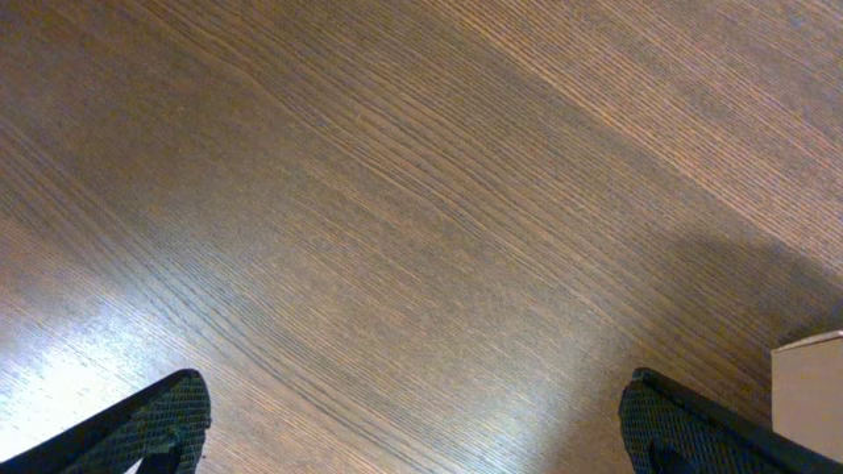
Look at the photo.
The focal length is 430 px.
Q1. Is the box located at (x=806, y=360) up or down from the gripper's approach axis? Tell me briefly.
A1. The gripper should go down.

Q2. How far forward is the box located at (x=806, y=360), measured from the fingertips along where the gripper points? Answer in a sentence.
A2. Along the tool axis, the box located at (x=806, y=360) sits beyond the tool tip by 12.0 centimetres.

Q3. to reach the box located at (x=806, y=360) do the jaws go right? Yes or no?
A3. yes

